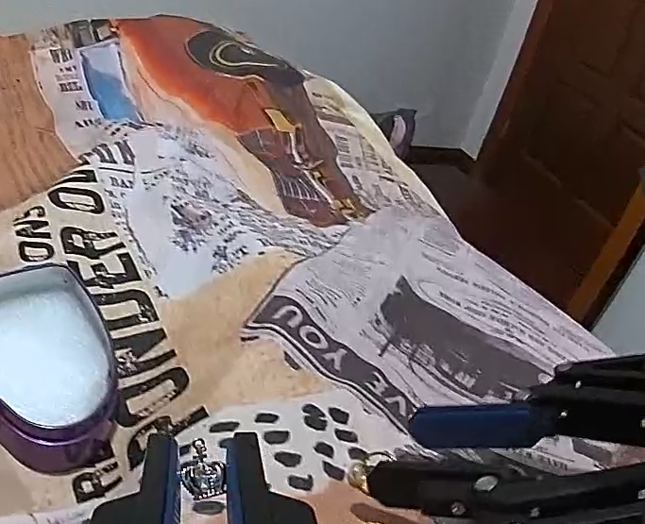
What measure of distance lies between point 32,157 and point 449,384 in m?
0.450

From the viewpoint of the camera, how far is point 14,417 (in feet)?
0.671

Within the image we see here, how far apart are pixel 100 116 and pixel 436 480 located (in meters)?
0.583

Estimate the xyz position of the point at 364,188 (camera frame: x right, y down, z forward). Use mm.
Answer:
(46, -78, 614)

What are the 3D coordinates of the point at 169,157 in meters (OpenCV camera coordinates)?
(-0.123, -0.087, 0.460)

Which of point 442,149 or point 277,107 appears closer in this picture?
point 277,107

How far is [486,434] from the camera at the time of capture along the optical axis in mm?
218

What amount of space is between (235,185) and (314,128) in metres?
0.236

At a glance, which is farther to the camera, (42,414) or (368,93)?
(368,93)

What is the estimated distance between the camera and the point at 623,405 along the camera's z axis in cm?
19.2

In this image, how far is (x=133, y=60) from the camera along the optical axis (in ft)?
2.310

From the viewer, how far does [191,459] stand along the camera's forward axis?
0.211 meters

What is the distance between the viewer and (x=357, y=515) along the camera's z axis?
0.208 m

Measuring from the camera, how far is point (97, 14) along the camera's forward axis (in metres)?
1.281

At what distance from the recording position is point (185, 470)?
205mm

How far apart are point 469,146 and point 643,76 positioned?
849 millimetres

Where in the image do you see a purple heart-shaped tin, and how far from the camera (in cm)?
(16, 363), 23.2 cm

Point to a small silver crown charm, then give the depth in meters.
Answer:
(204, 478), 0.202 meters
